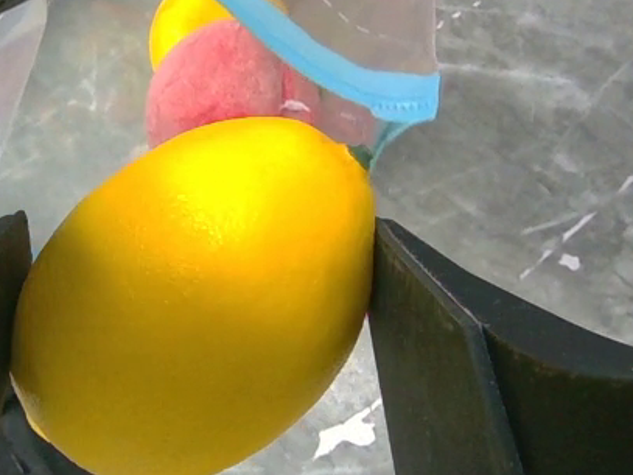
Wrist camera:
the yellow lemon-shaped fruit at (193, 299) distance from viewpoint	116 mm
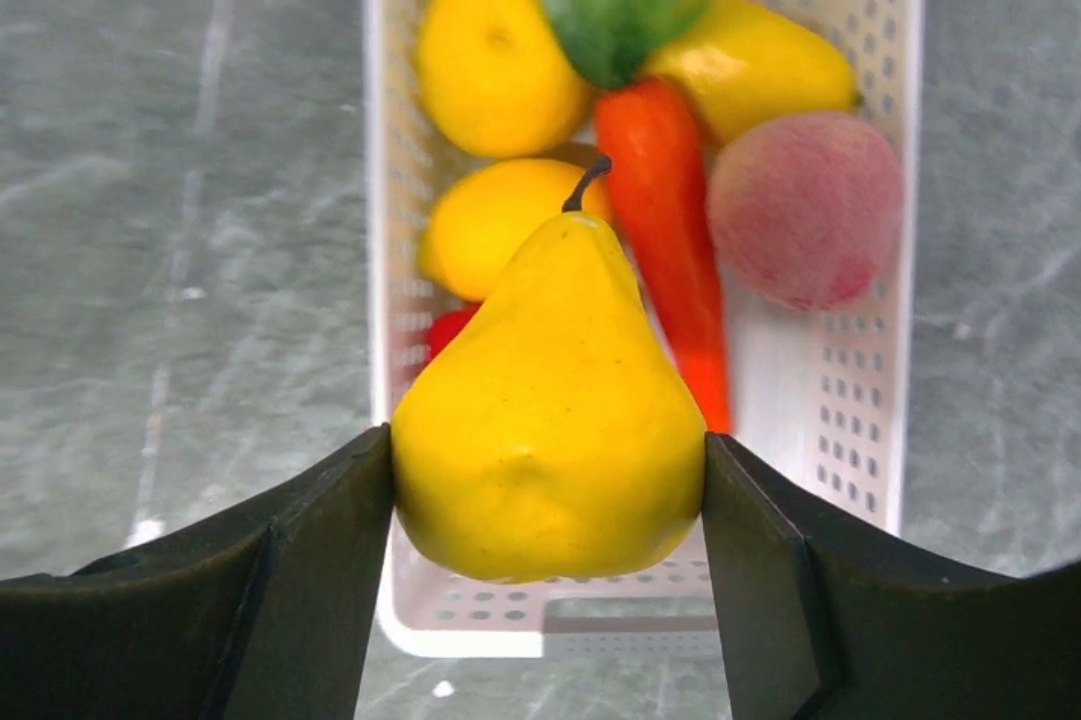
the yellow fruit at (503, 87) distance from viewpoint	260 mm
